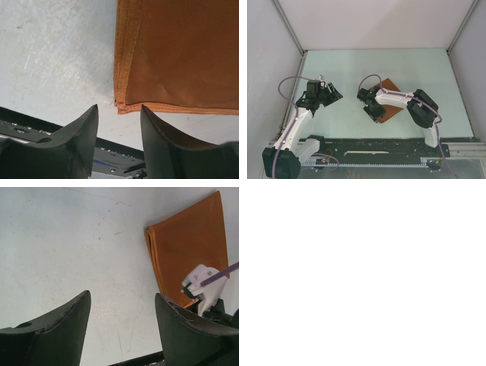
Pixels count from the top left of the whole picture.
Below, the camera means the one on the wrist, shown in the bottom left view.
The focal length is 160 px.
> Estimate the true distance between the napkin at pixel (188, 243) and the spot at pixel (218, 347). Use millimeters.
355
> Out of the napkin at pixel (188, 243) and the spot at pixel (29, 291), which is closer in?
spot at pixel (29, 291)
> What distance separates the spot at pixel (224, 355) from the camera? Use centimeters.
5.1
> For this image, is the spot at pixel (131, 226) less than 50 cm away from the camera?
yes
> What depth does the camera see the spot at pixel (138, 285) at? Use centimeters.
32.2
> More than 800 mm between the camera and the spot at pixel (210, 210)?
no
